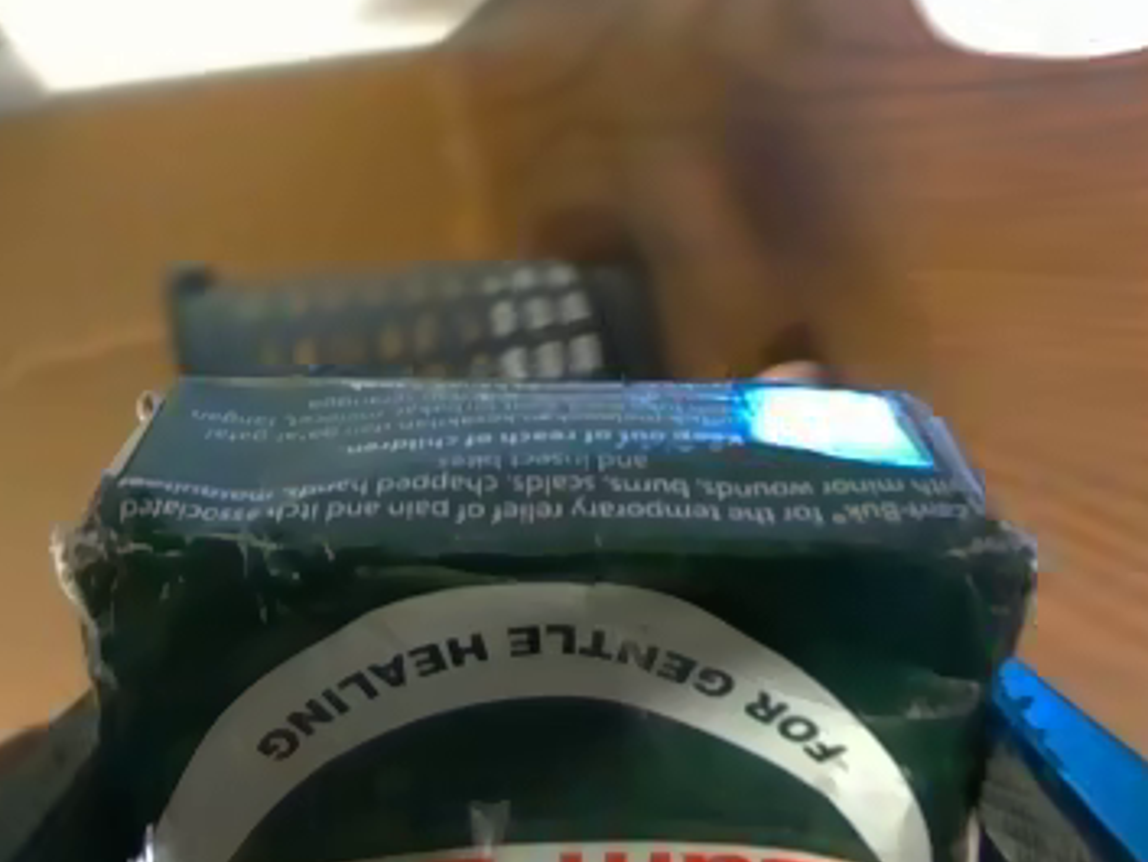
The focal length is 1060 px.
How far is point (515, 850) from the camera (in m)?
0.071
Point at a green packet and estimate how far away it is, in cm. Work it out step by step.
Pixel: (551, 645)
Edge pixels: (88, 642), (1008, 652)
Size in the image = sqrt((1008 - 88)^2 + (652 - 642)^2) = 920 px
Real size: about 6.0 cm
Depth = focal length * real size / size in the image = 1060 * 6.0 / 920 = 6.9 cm
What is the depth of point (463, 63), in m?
0.931
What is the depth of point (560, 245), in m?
0.778
